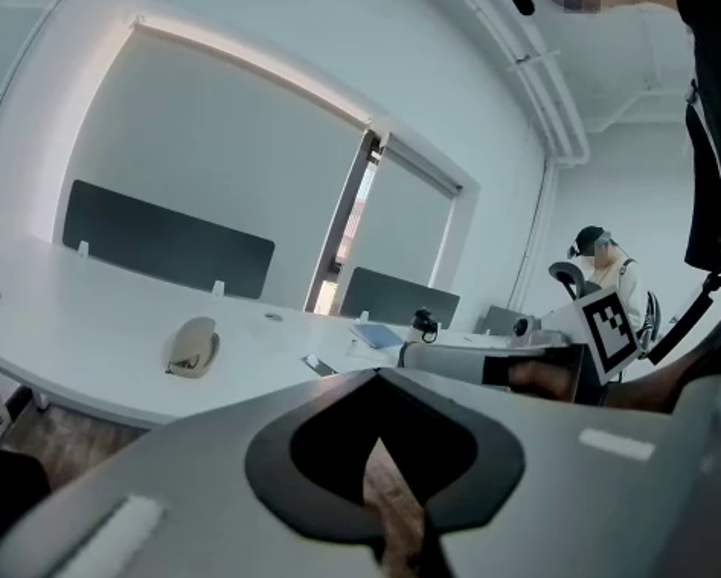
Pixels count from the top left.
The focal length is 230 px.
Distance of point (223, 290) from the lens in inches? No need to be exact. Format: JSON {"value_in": 31}
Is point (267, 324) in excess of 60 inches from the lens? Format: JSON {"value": false}
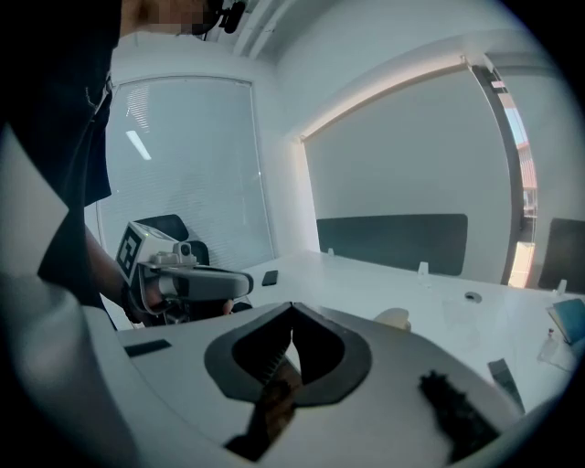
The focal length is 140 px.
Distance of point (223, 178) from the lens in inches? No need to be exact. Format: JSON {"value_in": 33}
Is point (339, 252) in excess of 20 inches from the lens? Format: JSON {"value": true}
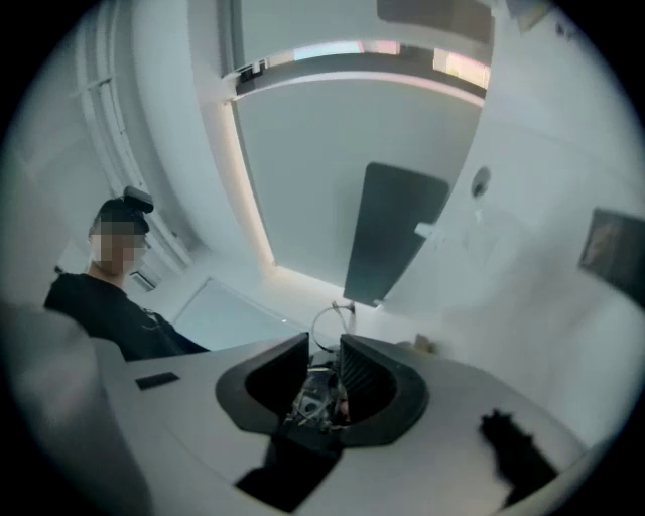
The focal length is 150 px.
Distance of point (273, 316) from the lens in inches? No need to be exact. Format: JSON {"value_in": 45}
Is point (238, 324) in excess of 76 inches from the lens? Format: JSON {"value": false}
